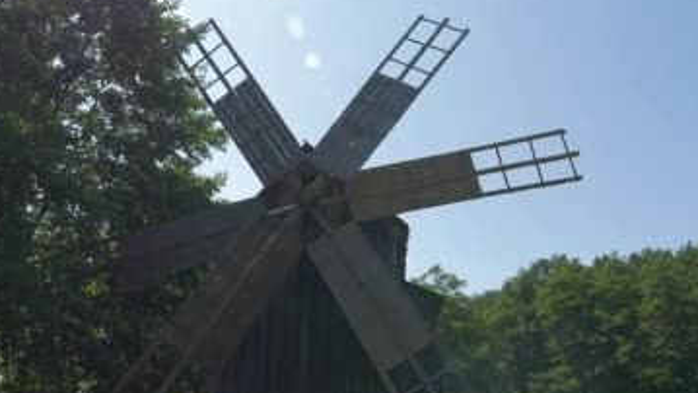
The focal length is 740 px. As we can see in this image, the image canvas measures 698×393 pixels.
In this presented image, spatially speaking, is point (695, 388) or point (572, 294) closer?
point (695, 388)

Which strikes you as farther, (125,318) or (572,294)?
(572,294)

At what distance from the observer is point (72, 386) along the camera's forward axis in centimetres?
1580

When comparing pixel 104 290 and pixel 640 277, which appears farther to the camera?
pixel 640 277

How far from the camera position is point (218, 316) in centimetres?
1253

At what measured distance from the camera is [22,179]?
13.5 m

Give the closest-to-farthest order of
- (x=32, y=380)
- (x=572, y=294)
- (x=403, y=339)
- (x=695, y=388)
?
(x=403, y=339) → (x=32, y=380) → (x=695, y=388) → (x=572, y=294)

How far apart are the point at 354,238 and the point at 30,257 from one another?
5715mm

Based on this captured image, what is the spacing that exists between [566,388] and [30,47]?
54.0 metres

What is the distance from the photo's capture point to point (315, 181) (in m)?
13.4

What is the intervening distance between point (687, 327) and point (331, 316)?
51.2 meters

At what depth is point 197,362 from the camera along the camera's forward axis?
12.9m

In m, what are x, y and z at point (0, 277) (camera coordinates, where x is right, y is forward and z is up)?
(-5.56, 11.98, -1.29)

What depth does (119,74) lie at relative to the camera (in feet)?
60.7

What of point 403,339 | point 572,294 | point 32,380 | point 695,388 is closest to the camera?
point 403,339

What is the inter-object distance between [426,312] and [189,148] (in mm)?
8336

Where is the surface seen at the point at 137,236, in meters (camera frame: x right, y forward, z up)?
(-4.28, 15.09, -0.81)

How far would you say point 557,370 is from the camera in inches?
2467

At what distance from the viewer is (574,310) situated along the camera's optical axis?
6457 centimetres

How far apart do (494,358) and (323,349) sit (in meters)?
54.5

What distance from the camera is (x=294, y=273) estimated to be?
43.0 feet

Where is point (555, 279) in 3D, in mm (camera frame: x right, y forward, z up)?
(18876, 67768, -7567)

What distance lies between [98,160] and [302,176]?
5.78m
